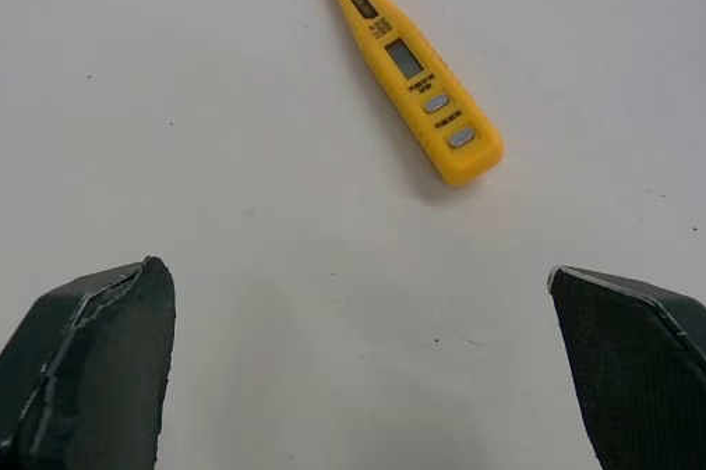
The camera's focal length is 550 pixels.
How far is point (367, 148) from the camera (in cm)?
17.0
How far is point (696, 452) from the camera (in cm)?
6.2
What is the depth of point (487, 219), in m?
0.153
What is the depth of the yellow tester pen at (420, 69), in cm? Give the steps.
Physical size ≈ 2.0 cm
Edge pixels: (386, 93), (439, 56)
Size in the image = √((439 - 386)² + (93 - 56)²) = 65 px
Distance = focal length × physical size / size in the image = 550 × 2.0 / 65 = 16.9 cm
